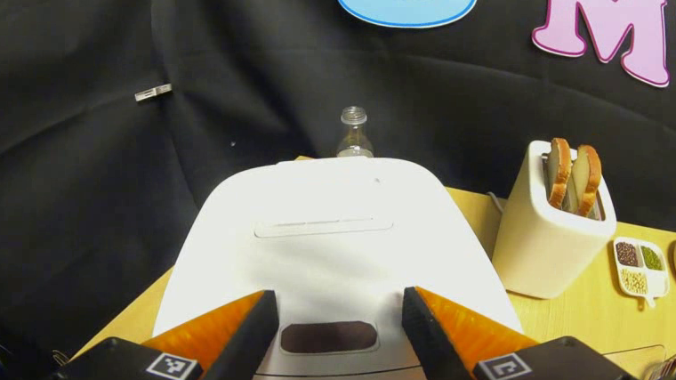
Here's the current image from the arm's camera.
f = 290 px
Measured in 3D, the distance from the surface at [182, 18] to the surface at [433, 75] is 0.655 metres.
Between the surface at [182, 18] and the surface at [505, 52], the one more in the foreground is the surface at [505, 52].
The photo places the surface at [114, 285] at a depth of 0.649 metres.
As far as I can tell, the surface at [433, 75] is 0.486 metres from the camera.
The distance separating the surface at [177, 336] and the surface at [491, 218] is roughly 0.513 metres.
